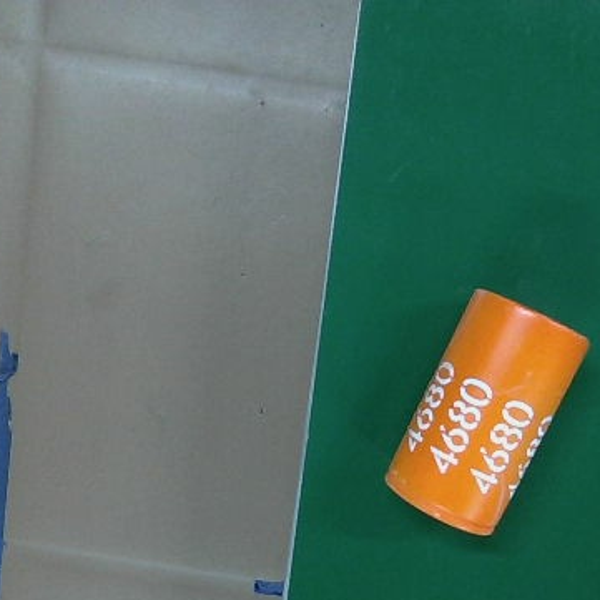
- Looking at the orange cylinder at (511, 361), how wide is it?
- 0.046 m.
